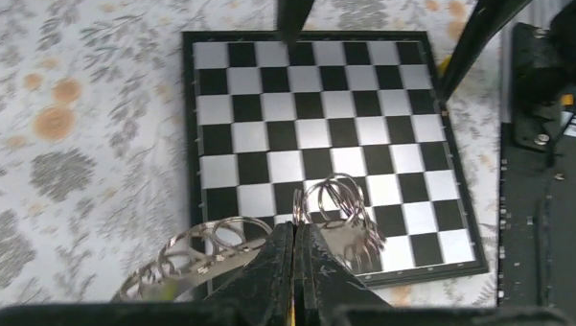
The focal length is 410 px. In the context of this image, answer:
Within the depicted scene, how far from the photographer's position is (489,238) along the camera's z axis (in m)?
0.475

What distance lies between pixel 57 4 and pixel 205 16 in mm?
174

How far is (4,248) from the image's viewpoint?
40.6cm

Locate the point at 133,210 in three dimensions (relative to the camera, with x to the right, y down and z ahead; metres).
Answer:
(-0.161, 0.050, 0.435)

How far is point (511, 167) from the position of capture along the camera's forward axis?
1.673ft

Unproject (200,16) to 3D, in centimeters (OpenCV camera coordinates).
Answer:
(-10.9, -18.4, 53.2)

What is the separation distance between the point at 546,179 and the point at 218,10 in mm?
473

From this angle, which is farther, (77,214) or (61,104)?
(61,104)

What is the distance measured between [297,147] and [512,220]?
0.908 ft

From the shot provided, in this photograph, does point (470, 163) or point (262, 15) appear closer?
point (470, 163)

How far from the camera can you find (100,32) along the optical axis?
506 millimetres

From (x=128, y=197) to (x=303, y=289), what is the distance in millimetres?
393

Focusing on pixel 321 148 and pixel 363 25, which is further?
pixel 363 25

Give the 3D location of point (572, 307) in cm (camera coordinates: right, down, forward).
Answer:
(33.2, 16.8, 45.4)

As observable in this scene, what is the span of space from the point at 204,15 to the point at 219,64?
3.53 inches

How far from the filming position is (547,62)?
511 mm

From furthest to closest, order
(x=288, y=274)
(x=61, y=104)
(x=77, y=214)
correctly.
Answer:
(x=61, y=104)
(x=77, y=214)
(x=288, y=274)

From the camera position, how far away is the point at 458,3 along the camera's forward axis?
599 millimetres

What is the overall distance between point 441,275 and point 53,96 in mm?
469

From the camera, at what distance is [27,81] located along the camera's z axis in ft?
1.548

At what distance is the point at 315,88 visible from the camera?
492mm

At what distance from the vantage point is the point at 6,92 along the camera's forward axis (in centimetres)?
46.4

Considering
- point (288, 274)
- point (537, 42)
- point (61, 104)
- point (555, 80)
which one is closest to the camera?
point (288, 274)
